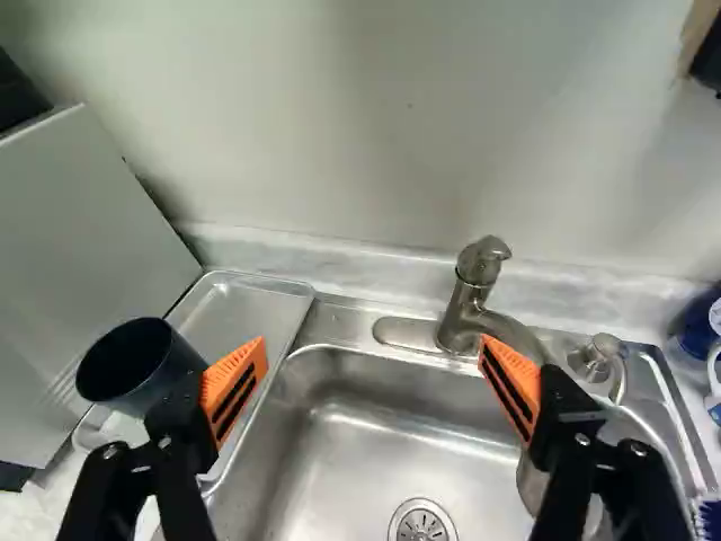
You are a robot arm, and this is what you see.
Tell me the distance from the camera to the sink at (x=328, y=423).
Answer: around 54.0cm
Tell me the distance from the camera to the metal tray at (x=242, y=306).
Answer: around 50.7cm
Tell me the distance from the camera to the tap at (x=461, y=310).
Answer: around 33.5cm
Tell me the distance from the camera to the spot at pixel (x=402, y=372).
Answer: around 44.2cm
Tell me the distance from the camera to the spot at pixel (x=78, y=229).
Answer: around 32.1cm
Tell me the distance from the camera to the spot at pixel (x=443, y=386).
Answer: around 44.0cm
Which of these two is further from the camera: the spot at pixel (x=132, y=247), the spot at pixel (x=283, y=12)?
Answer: the spot at pixel (x=132, y=247)
